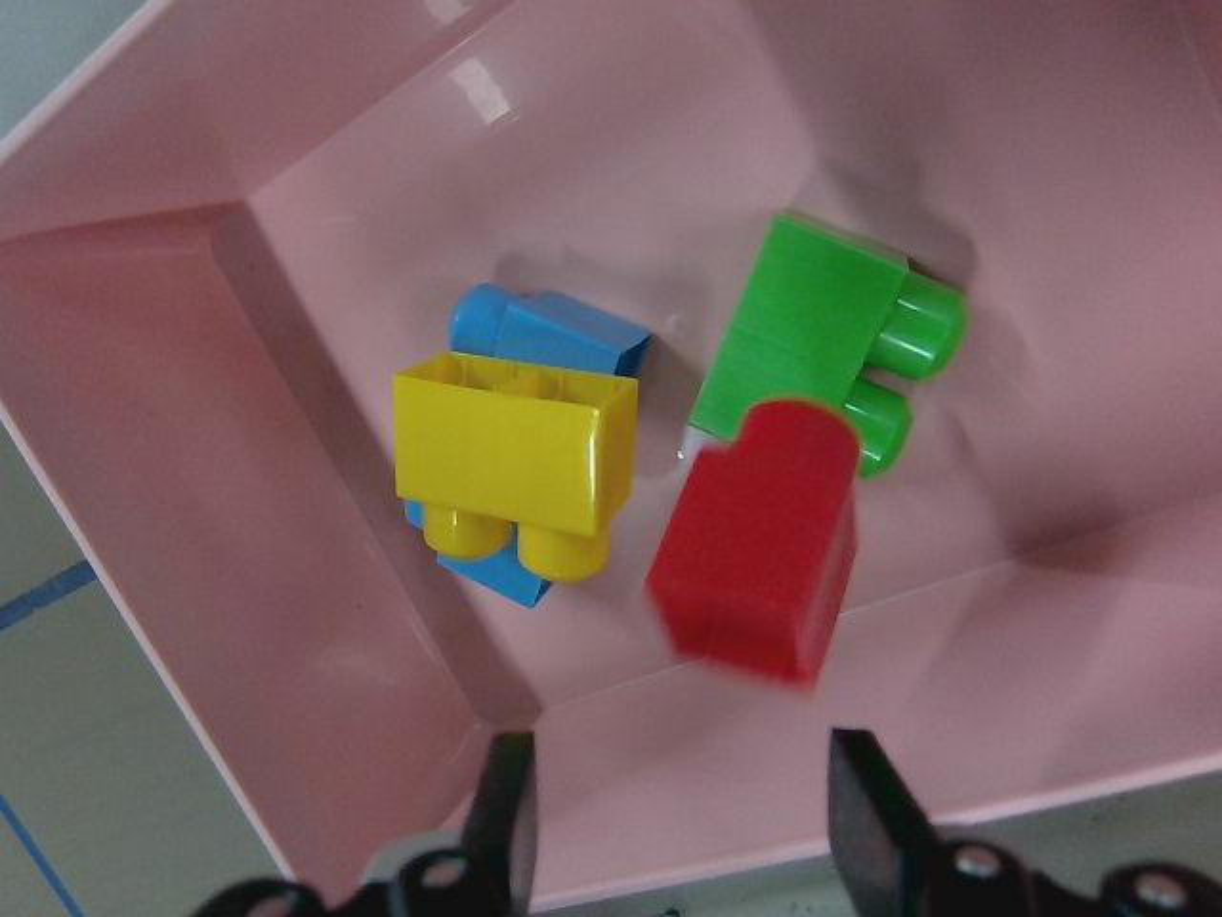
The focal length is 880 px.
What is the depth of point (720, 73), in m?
0.255
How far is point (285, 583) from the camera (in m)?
0.303
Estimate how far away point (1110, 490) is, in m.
0.258
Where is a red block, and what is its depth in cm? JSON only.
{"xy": [749, 574], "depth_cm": 19.5}
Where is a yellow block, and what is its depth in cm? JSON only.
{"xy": [503, 440], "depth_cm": 24.0}
